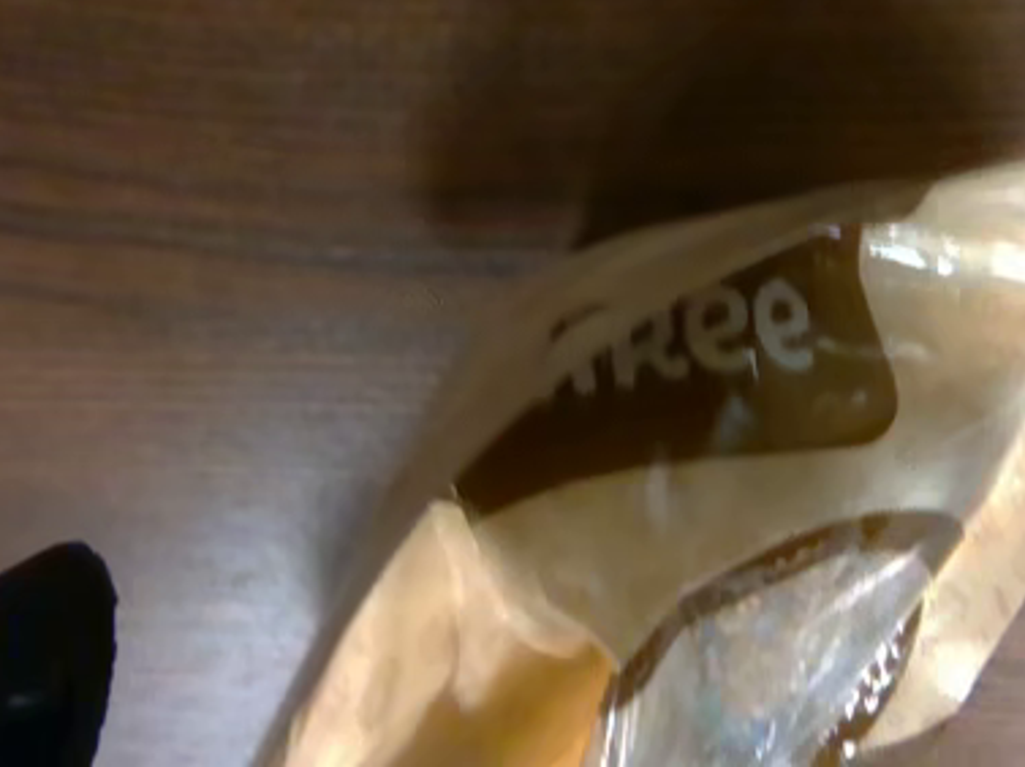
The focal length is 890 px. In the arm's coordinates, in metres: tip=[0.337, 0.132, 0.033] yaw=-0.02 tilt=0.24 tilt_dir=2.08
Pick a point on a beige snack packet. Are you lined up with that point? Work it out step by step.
Beige snack packet: pixel (781, 417)
Where the gripper would land: (627, 592)
Gap right in the picture ≈ 0.015 m
Gap up in the picture ≈ 0.022 m
Picture right, in the arm's axes = (cos(yaw), sin(yaw)) = (cos(-0.02), sin(-0.02)) = (1.000, -0.020)
Picture up, in the arm's axes = (-sin(yaw), cos(yaw)) = (0.020, 1.000)
Move = gap right × picture right + gap up × picture up = 0.015 × (1.000, -0.020) + 0.022 × (0.020, 1.000) = (0.015, 0.022) m
Goal = tip + move = (0.337, 0.132) + (0.015, 0.022) = (0.352, 0.154) m
Length of the move = √(0.015² + 0.022²) = 0.027 m
Lined up (within 0.02 m)? 0.027 ≥ 0.02, so no
